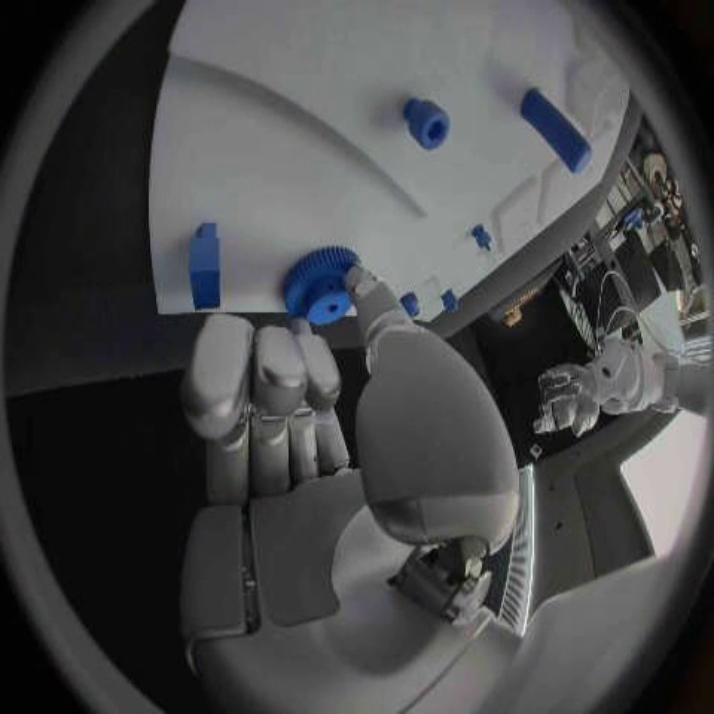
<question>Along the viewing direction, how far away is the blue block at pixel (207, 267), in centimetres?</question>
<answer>Roughly 6.3 cm</answer>
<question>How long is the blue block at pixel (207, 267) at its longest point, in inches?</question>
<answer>Roughly 1.2 in</answer>
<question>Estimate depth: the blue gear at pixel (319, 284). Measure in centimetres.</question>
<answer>Roughly 12.0 cm</answer>
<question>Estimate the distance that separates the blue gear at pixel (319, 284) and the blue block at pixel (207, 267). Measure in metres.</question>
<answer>Roughly 0.068 m</answer>
